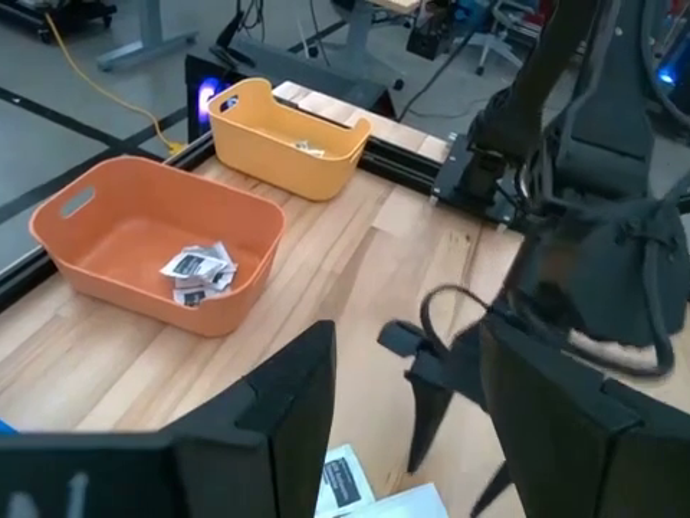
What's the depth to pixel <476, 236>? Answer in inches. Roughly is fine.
about 25 in

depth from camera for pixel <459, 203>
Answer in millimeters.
about 667 mm

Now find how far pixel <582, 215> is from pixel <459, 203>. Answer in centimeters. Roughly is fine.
about 41 cm

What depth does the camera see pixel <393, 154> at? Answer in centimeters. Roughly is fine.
about 73 cm

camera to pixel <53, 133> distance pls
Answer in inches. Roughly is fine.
about 79 in

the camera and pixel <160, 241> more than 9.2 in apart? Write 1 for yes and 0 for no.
1

